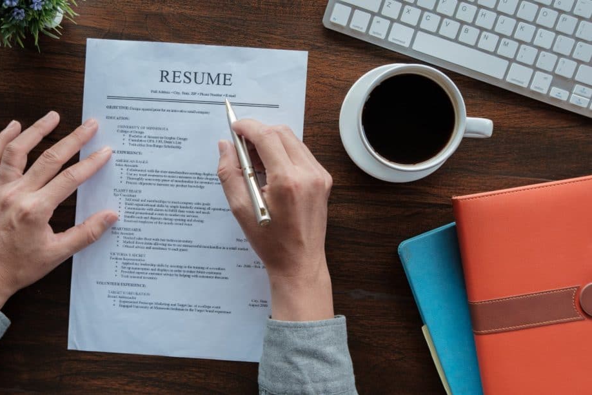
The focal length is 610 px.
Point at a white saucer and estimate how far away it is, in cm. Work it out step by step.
Location: (356, 137)
Edges: (349, 90), (389, 181)
Apparent size = sqrt((389 - 349)**2 + (181 - 90)**2) = 99 px
True size ~ 9.2 cm
Distance from the camera = focal length * true size / apparent size = 610 * 9.2 / 99 = 56.7 cm
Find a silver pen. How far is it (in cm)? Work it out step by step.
Location: (249, 172)
Edges: (226, 99), (266, 224)
Apparent size = sqrt((266 - 226)**2 + (224 - 99)**2) = 131 px
True size ~ 11.6 cm
Distance from the camera = focal length * true size / apparent size = 610 * 11.6 / 131 = 54.0 cm
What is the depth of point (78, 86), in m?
0.616
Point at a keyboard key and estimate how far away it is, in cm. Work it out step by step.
Location: (460, 55)
Edges: (415, 39), (505, 70)
Apparent size = sqrt((505 - 415)**2 + (70 - 39)**2) = 95 px
True size ~ 9.2 cm
Distance from the camera = focal length * true size / apparent size = 610 * 9.2 / 95 = 59.1 cm
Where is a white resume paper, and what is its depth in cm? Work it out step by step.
Location: (174, 197)
Edges: (158, 354), (189, 47)
Apparent size = sqrt((189 - 158)**2 + (354 - 47)**2) = 309 px
True size ~ 31.1 cm
Distance from the camera = focal length * true size / apparent size = 610 * 31.1 / 309 = 61.4 cm
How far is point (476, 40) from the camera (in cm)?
58.8
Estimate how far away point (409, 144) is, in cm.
56.0
